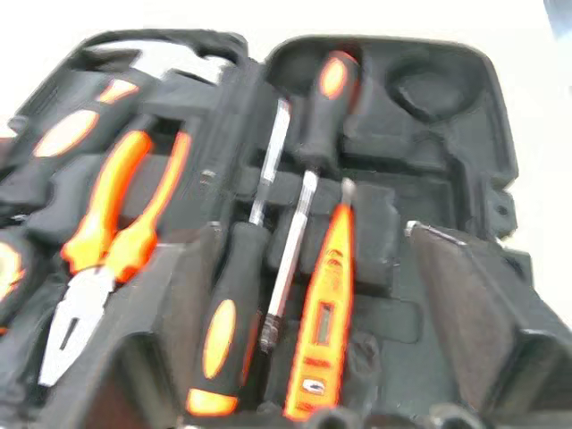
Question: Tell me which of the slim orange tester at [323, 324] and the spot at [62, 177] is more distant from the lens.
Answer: The spot at [62, 177]

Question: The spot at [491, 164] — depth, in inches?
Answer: 6.8 inches

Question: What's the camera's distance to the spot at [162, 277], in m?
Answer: 0.076 meters

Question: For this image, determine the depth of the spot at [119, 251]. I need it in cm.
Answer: 16.7 centimeters

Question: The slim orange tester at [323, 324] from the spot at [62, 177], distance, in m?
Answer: 0.165 meters

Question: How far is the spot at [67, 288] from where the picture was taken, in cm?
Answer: 16.6 centimeters

